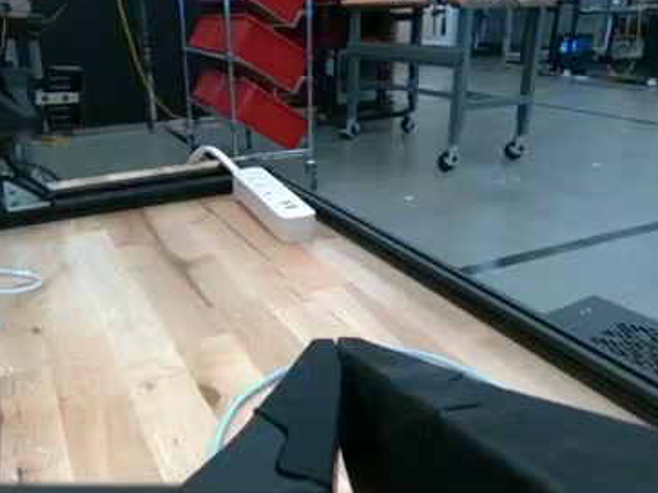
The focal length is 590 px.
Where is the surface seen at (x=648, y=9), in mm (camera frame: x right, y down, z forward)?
(2509, -1871, 4900)

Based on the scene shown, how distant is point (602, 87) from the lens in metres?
5.427

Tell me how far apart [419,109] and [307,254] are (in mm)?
4286

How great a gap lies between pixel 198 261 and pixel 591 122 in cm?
421.6

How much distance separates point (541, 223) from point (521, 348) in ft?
7.182

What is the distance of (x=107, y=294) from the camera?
49.7cm

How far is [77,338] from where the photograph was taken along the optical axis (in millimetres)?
430

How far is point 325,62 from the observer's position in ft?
12.715

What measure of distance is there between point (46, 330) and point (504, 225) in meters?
2.235

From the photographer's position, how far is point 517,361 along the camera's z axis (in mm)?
417

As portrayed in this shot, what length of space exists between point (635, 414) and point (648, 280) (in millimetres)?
1939

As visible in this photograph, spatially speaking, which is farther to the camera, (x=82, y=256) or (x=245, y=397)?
(x=82, y=256)

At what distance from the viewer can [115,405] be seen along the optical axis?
1.176 ft

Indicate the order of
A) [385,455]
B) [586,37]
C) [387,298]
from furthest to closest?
[586,37] > [387,298] > [385,455]

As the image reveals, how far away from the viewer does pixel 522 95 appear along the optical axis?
3578 millimetres

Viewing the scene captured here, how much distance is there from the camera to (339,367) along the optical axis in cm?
9.3

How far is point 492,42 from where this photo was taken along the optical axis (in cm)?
518.3

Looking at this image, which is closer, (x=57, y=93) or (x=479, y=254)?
(x=57, y=93)

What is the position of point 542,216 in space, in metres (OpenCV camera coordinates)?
(0.890, -0.124, 2.556)

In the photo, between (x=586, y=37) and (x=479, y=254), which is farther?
(x=586, y=37)

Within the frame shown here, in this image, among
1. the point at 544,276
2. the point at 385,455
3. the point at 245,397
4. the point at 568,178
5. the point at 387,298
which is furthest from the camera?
the point at 568,178

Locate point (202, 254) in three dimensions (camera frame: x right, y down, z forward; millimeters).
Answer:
(-128, 8, 580)

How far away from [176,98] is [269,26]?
700 mm
